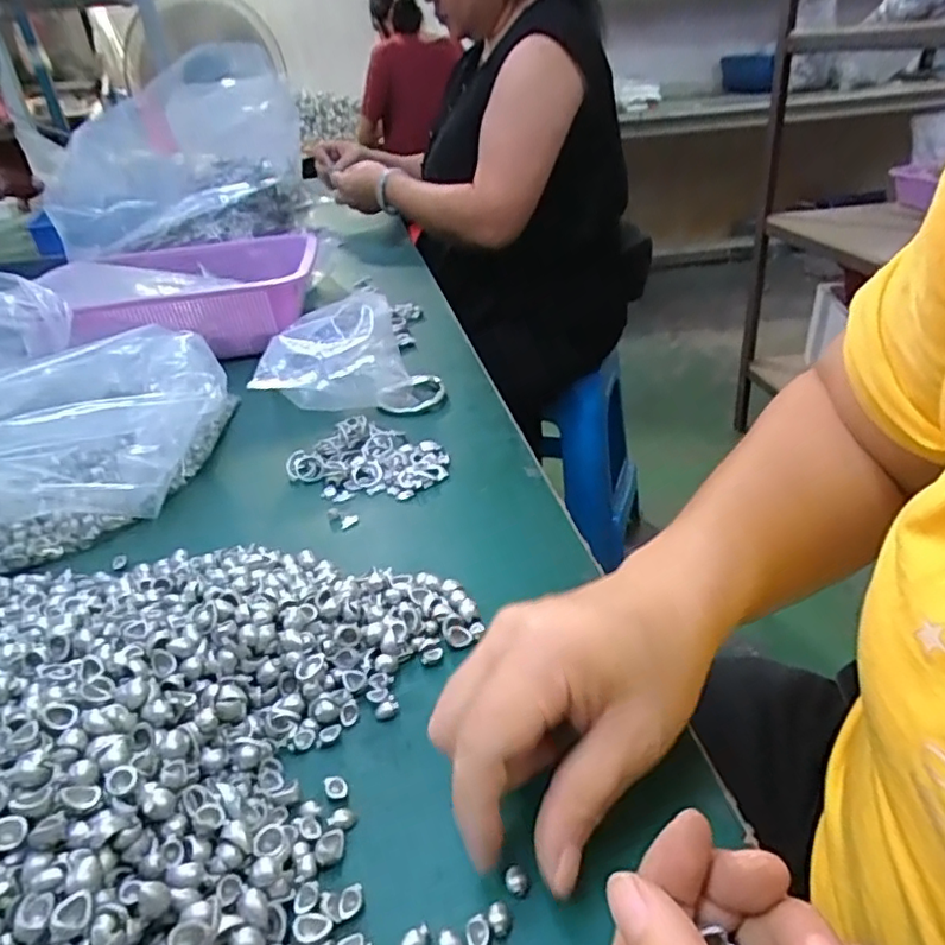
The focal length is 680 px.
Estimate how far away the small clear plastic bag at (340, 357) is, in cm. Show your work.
Edge pixels: (247, 384), (413, 384)
Real span ≈ 14.2 cm
Apparent span = 413 - 247 = 166 px
Distance from the camera = focal length * real span / apparent span = 680 * 14.2 / 166 = 58.2 cm
